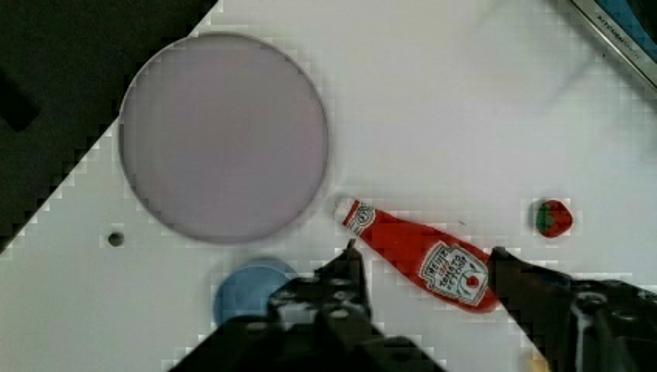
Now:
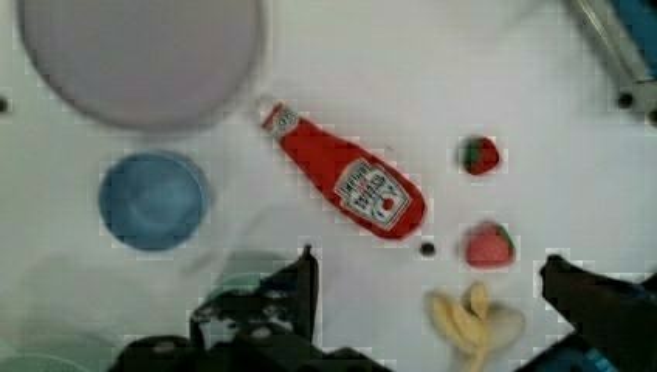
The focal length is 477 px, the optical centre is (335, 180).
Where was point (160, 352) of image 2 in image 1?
on the gripper
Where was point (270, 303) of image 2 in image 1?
on the gripper
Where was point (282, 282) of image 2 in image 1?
on the gripper
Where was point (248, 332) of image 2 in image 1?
on the gripper
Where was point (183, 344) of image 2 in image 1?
on the gripper
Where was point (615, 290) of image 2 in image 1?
on the gripper
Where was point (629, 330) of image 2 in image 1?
on the gripper
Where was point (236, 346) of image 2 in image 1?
on the gripper
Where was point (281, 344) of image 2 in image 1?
on the gripper
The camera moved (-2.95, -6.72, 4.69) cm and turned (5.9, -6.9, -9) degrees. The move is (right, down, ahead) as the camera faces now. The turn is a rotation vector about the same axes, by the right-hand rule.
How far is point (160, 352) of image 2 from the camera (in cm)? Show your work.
Match in image 1: it moves with the camera, so can't triangulate
Depth ≈ 9.3 cm
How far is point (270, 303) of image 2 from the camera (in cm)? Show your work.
Match in image 1: it moves with the camera, so can't triangulate
Depth ≈ 11.9 cm
